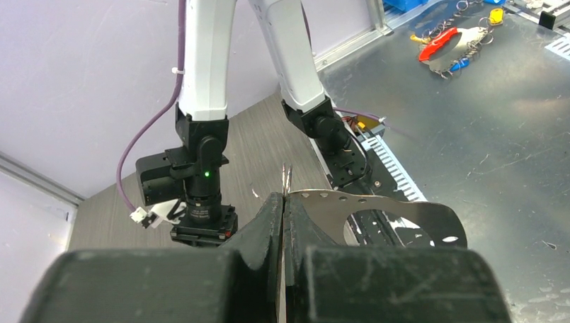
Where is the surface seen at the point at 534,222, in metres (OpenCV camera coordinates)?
(0.339, 0.082, 0.409)

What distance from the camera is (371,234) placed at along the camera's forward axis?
49.6cm

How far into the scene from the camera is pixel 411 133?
57.1cm

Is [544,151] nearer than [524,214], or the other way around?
[524,214]

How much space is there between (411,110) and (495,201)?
23.5 centimetres

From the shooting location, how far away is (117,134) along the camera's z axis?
82.6 cm

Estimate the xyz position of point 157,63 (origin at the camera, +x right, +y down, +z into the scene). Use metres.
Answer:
(-0.304, -0.234, 0.729)

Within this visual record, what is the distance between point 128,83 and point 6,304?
553 millimetres

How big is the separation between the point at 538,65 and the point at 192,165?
623mm

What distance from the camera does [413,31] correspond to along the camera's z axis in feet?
2.409

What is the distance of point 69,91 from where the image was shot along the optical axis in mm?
720

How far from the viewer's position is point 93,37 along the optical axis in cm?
65.6

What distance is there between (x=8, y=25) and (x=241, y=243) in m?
0.797

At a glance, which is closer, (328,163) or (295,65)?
(295,65)

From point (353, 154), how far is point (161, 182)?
0.346m

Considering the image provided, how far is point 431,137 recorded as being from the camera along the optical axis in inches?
21.66

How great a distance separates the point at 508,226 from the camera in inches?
16.47

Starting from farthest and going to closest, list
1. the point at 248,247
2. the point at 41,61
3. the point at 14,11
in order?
the point at 41,61 > the point at 14,11 > the point at 248,247

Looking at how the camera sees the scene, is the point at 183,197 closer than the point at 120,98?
Yes

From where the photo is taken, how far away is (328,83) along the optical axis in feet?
2.481

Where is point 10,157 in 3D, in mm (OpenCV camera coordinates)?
(-715, -10, 793)

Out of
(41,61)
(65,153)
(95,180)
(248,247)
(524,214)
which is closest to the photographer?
(248,247)

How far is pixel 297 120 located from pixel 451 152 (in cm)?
26.8
